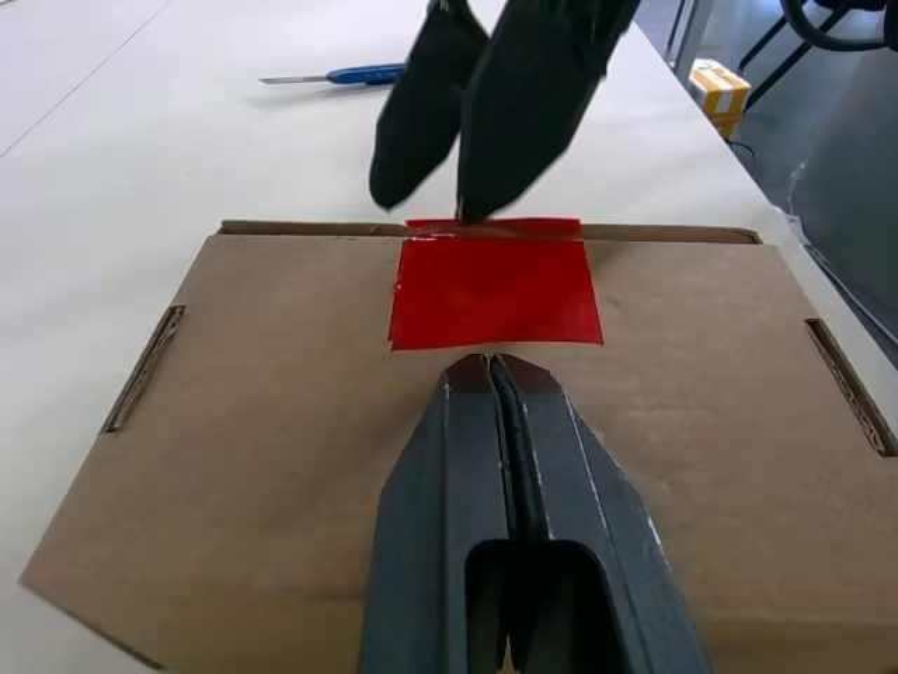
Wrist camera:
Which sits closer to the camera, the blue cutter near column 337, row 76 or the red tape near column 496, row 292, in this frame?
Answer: The red tape.
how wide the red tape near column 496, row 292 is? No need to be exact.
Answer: 45 mm.
